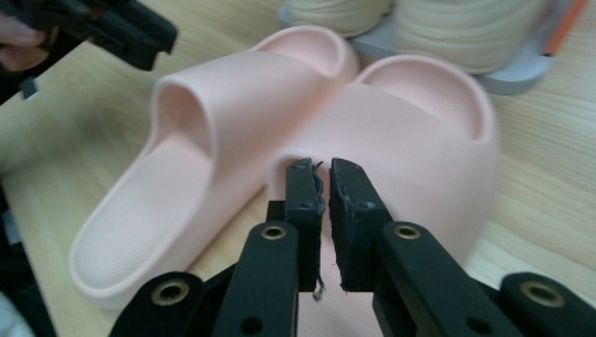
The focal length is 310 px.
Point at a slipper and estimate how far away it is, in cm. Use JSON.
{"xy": [235, 104], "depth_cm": 17.1}
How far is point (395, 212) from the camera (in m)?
0.108
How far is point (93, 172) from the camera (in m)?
0.286
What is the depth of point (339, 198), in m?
0.086
